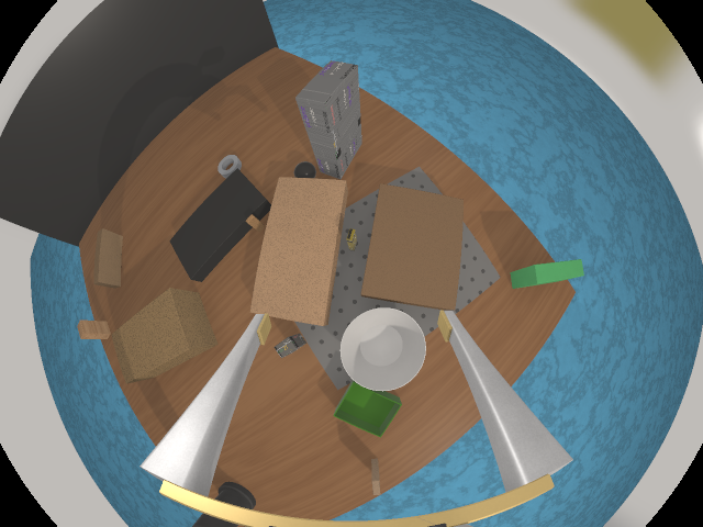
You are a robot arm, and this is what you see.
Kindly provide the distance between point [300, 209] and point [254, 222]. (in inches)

4 inches

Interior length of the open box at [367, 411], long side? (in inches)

3 inches

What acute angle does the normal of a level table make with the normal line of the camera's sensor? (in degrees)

12°

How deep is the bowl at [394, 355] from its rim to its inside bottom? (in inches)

2 inches

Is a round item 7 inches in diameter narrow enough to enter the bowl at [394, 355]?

no

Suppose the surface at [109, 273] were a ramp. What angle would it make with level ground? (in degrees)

90°

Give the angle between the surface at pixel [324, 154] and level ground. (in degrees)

90°

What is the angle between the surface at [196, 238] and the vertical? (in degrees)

90°

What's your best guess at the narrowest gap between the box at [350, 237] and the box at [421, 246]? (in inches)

1 inch

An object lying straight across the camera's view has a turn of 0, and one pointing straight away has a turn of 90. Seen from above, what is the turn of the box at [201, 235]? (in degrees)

44°

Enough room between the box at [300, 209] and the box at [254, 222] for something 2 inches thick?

no

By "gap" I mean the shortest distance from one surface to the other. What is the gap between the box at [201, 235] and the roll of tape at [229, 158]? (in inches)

1 inch

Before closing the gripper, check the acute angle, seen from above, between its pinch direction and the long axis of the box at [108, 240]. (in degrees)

79°

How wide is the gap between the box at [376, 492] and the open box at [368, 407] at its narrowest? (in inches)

3 inches

